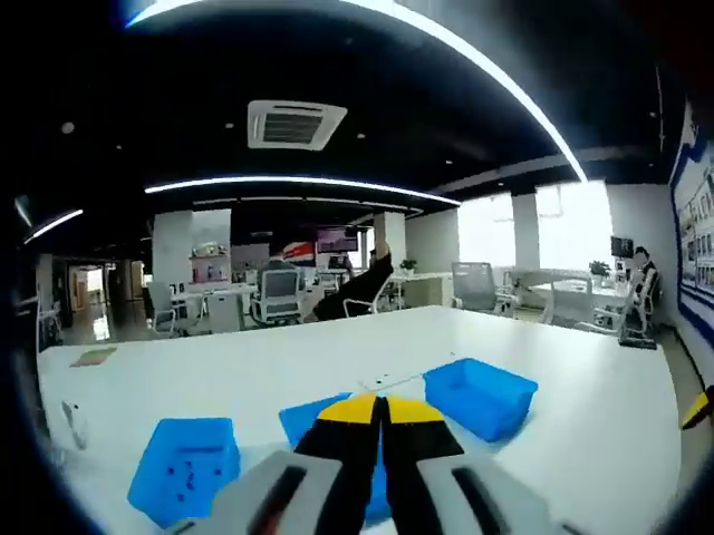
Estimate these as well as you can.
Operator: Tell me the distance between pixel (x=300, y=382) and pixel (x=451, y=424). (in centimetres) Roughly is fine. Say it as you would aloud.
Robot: Thirty-one centimetres
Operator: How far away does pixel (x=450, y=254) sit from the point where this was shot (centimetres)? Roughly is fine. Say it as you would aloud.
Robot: Five hundred three centimetres
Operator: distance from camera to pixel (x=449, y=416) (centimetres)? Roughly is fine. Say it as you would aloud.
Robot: Thirty-two centimetres
